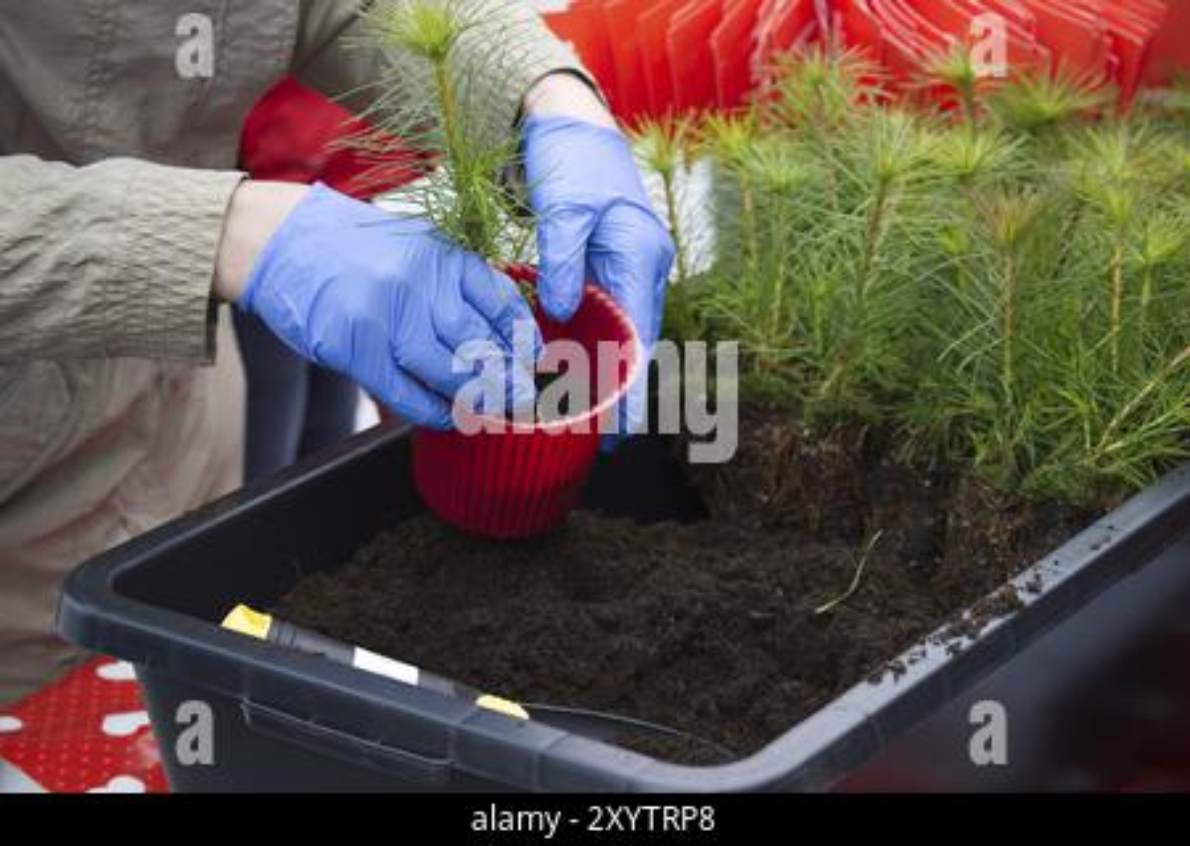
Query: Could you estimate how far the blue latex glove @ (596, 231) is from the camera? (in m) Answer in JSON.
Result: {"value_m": 1.48}
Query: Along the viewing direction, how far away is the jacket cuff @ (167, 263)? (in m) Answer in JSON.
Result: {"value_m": 1.37}
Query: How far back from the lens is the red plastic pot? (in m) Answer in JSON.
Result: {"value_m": 1.32}
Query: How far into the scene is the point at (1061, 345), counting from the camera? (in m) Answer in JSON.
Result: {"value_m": 1.40}
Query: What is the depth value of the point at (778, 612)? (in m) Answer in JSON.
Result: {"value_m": 1.35}
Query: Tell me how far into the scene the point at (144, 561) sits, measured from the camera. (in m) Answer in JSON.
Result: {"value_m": 1.32}
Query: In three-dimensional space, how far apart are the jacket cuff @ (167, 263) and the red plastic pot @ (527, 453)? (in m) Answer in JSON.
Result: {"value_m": 0.22}
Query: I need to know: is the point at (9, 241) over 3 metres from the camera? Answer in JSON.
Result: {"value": false}
